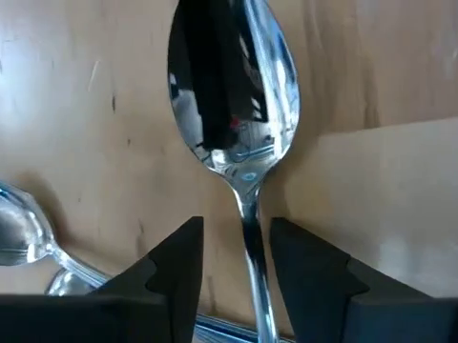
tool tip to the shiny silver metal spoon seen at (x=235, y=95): 4.8 centimeters.
